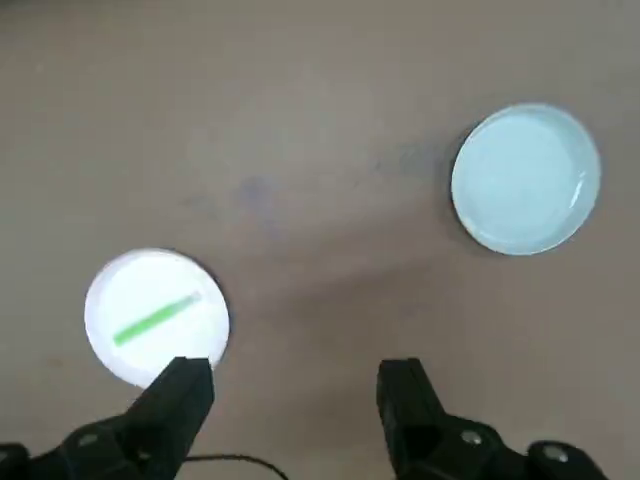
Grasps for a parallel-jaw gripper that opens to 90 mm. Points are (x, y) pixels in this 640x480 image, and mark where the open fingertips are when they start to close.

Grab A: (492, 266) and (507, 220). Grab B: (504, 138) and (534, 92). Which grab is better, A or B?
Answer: A

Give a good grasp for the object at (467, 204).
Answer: [[521, 230], [521, 261]]

